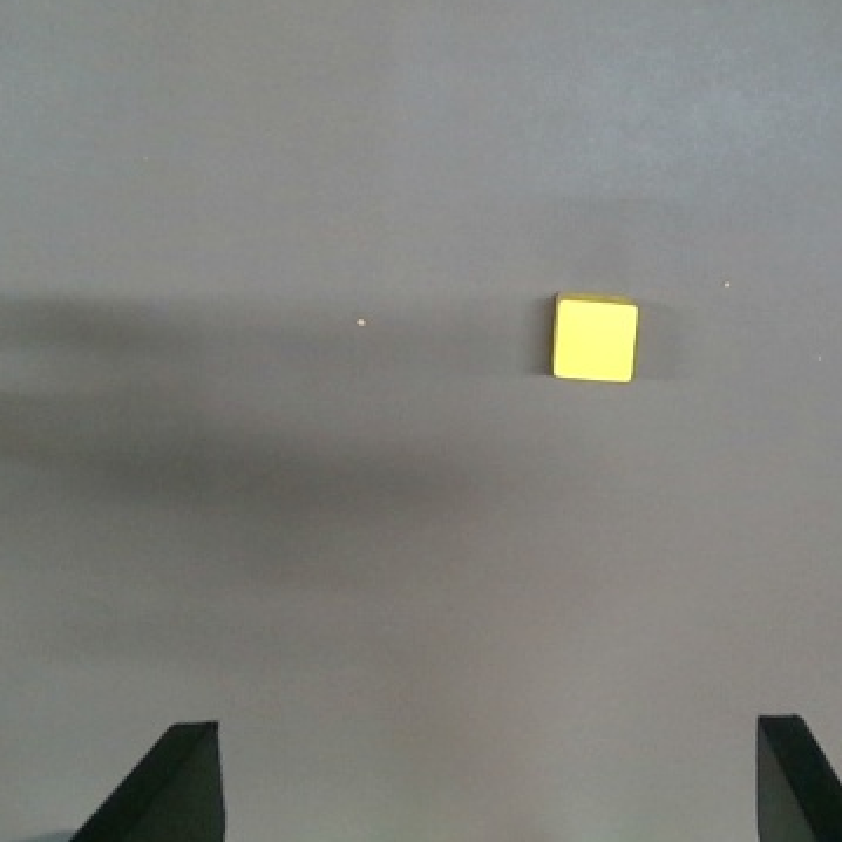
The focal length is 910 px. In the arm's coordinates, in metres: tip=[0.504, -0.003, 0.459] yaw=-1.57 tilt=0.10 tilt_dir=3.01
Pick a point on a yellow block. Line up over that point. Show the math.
Yellow block: pixel (594, 329)
Going straight down, the gripper lands at: (534, 347)
Error right in the image: about 0.039 m
Error up in the image: about 0.018 m
Image right, in the arm's axes = (cos(yaw), sin(yaw)) = (cos(-1.57), sin(-1.57)) = (0.001, -1.000)
Image up, in the arm's axes = (-sin(yaw), cos(yaw)) = (1.000, 0.001)
Move = error right * image right + error up * image up = 0.039 * (0.001, -1.000) + 0.018 * (1.000, 0.001) = (0.018, -0.039) m
Target = tip + move = (0.504, -0.003) + (0.018, -0.039) = (0.522, -0.042) m
Distance to move = sqrt(0.018^2 + (-0.039)^2) = 0.043 m
Lined up before moving (within 0.02 m)? 0.043 >= 0.02, so no
